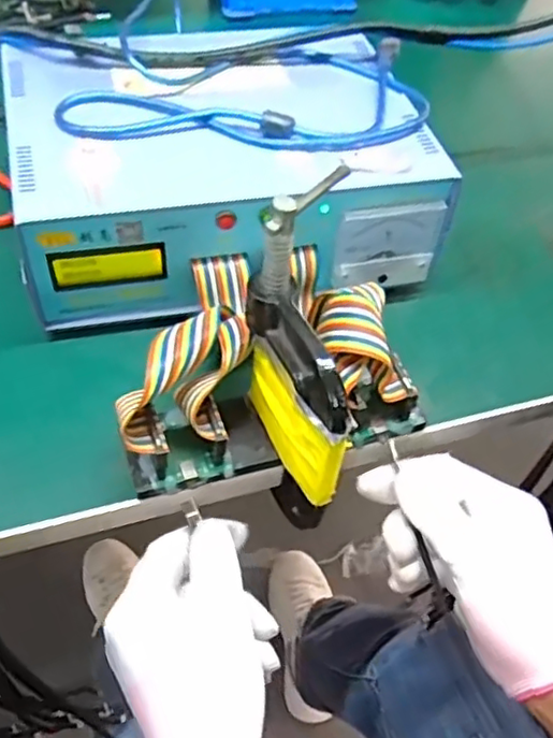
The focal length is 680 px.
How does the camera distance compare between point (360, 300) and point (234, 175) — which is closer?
point (360, 300)

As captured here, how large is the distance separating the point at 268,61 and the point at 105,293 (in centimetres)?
19.9

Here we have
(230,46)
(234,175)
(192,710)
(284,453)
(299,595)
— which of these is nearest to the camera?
(192,710)

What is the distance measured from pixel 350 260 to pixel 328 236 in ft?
0.078

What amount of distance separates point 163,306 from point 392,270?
148 mm

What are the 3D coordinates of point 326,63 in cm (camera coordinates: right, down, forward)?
(3.4, -20.4, 48.7)

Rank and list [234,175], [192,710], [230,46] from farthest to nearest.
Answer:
[230,46] → [234,175] → [192,710]

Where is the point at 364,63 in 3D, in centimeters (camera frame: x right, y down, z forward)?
(5.9, -20.3, 48.6)

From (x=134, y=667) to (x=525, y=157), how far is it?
54.8cm

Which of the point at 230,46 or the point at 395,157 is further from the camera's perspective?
the point at 230,46

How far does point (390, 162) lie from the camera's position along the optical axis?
0.411m

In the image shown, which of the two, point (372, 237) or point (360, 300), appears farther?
point (372, 237)

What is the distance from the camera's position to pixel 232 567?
0.324 meters

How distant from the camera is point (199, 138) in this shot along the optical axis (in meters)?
0.416

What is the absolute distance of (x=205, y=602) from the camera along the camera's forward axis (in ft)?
1.014

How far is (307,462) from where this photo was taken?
13.14 inches

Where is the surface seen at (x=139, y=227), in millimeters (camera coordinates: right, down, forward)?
(-76, -77, 384)

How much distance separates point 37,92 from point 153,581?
315 millimetres

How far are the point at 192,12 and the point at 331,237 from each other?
1.682 feet

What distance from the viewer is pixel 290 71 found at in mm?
483

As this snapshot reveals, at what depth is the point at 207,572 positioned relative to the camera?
322 mm

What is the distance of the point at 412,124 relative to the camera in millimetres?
451

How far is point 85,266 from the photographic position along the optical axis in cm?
39.4
